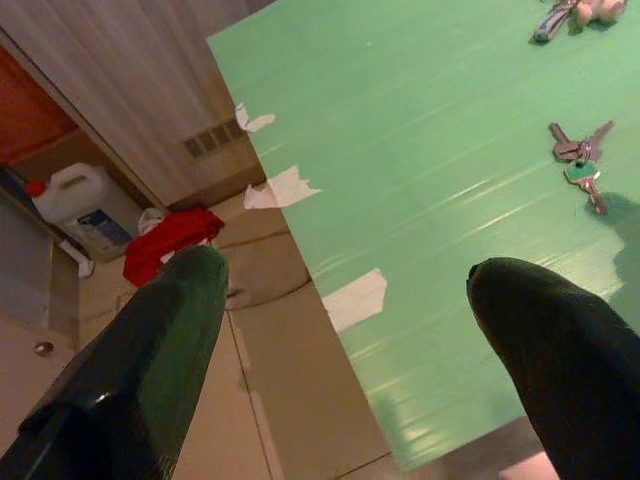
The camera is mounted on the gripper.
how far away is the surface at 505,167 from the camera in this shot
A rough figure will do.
around 0.33 metres

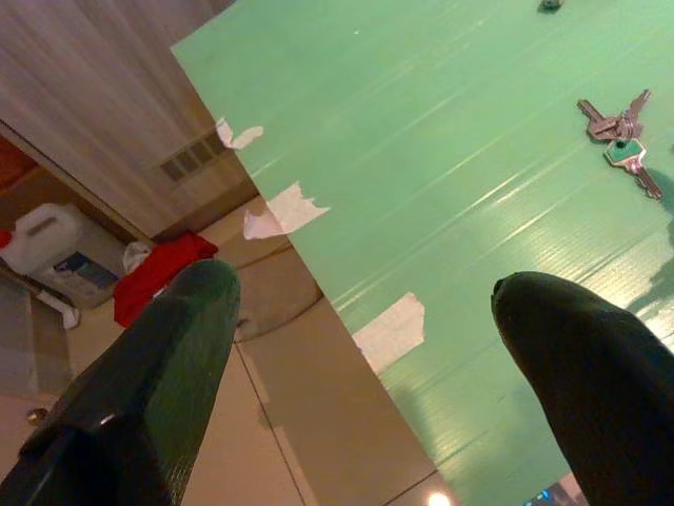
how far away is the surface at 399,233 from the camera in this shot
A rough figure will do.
around 0.31 metres

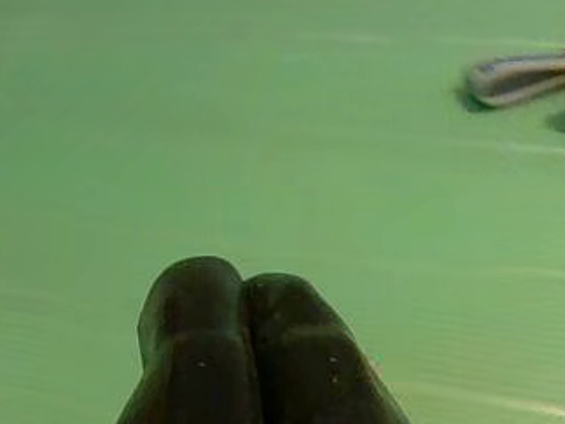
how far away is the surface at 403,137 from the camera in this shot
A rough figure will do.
around 0.27 metres

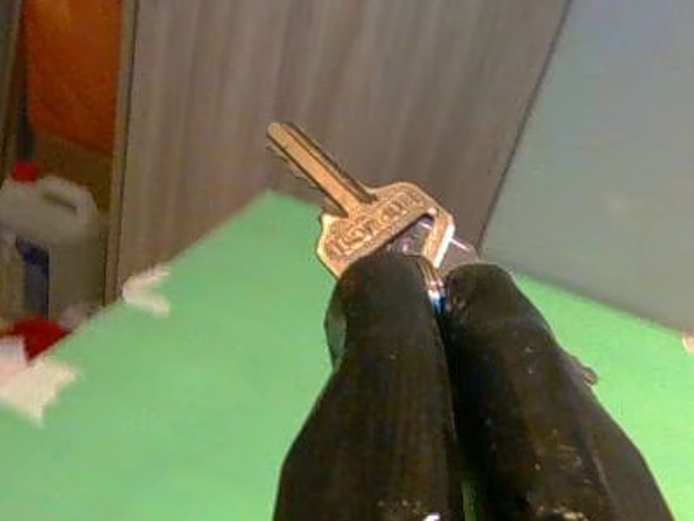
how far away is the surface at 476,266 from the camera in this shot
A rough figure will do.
around 0.09 metres

